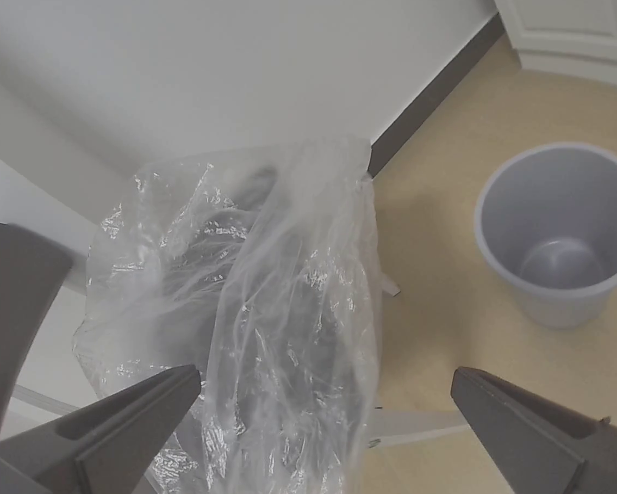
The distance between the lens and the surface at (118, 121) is 57.1 centimetres.
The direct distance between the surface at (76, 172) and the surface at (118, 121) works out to 17.8 centimetres.
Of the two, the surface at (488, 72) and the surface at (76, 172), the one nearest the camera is the surface at (76, 172).
